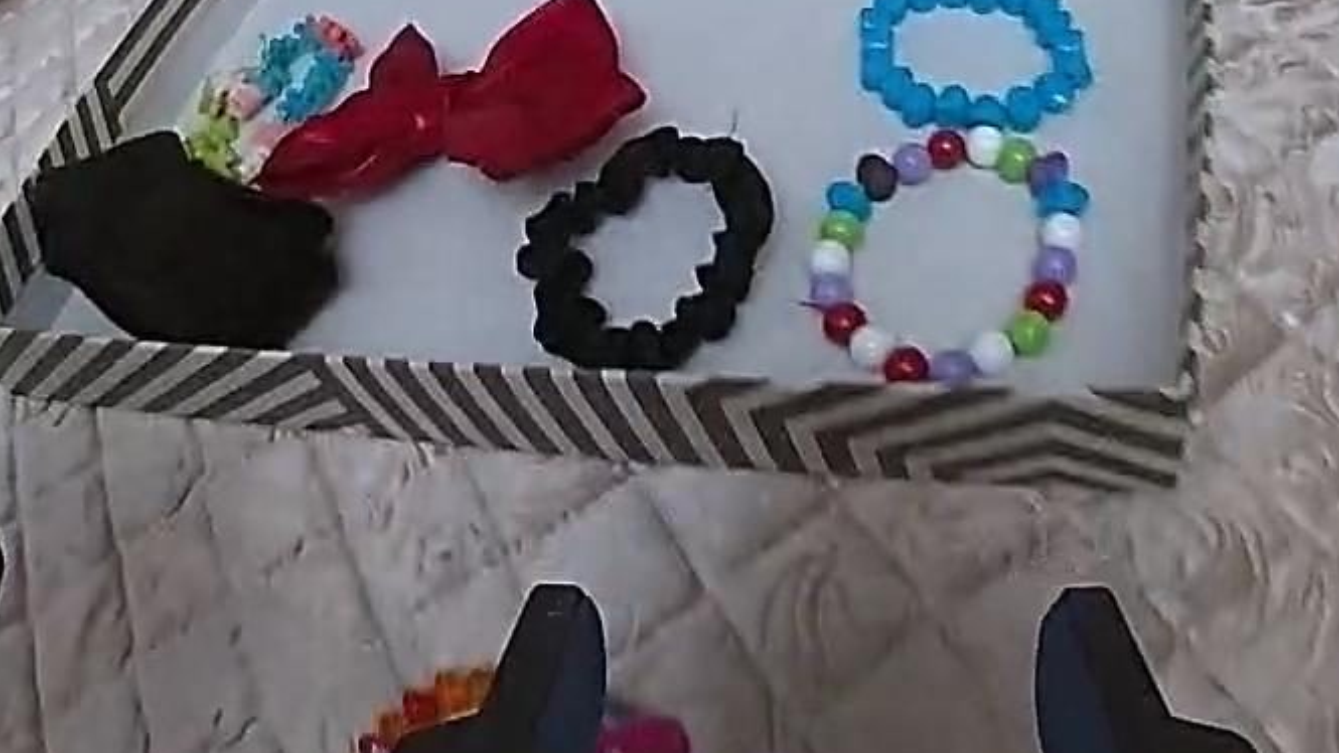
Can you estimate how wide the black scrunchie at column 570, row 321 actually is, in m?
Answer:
0.064
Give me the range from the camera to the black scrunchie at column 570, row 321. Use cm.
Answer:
28.5
